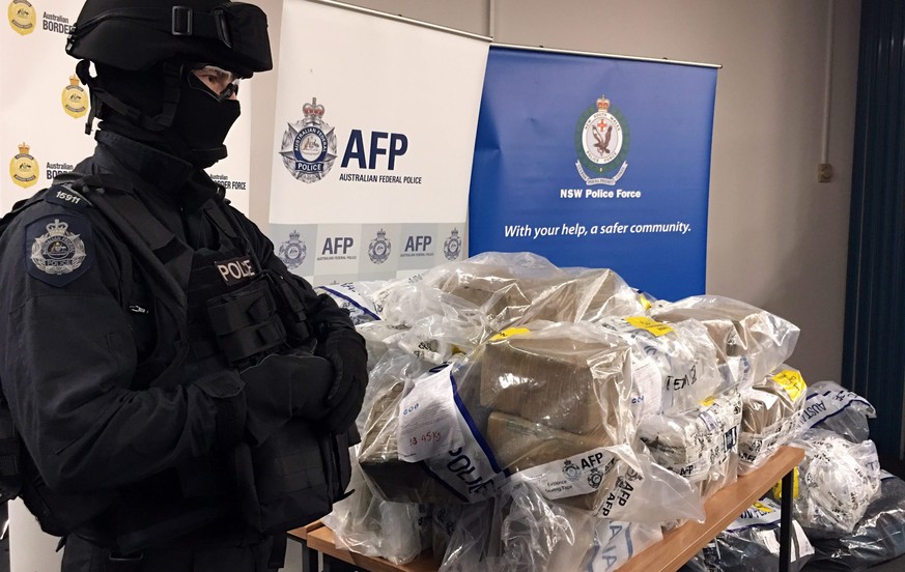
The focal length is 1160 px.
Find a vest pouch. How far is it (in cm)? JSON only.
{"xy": [291, 477], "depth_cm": 192.3}
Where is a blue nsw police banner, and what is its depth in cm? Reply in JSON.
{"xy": [595, 166], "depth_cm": 408.1}
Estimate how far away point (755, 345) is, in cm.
281.9
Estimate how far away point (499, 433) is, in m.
2.156
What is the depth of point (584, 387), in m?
2.116
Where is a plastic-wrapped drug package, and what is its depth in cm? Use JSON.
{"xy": [387, 436], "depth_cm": 222.1}
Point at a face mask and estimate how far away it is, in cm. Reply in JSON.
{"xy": [203, 122], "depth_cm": 197.8}
